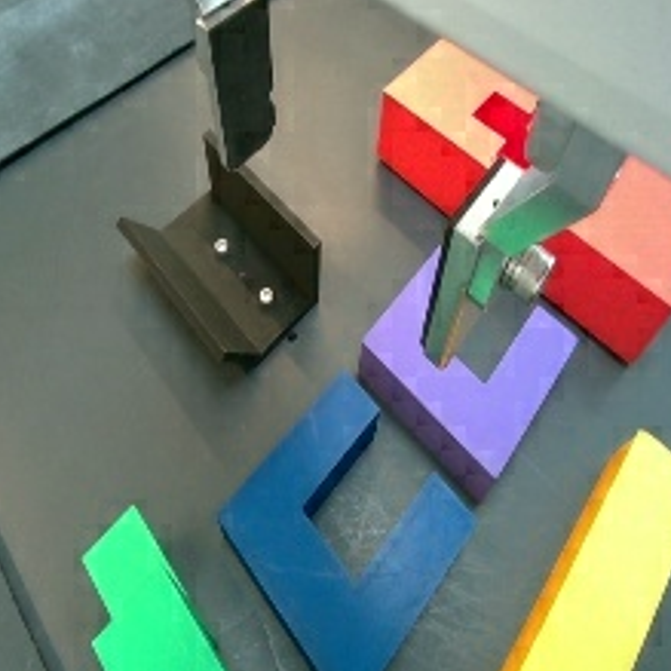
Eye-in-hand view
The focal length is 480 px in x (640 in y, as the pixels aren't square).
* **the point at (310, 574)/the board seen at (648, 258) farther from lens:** the board seen at (648, 258)
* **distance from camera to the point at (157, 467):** 29.3cm
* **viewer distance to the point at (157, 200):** 39.0cm
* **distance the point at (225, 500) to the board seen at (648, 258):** 28.9cm
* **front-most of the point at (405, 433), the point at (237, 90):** the point at (237, 90)
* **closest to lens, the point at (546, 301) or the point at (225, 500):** the point at (225, 500)
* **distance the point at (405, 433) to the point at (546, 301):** 13.9cm
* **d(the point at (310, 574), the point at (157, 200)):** 26.6cm
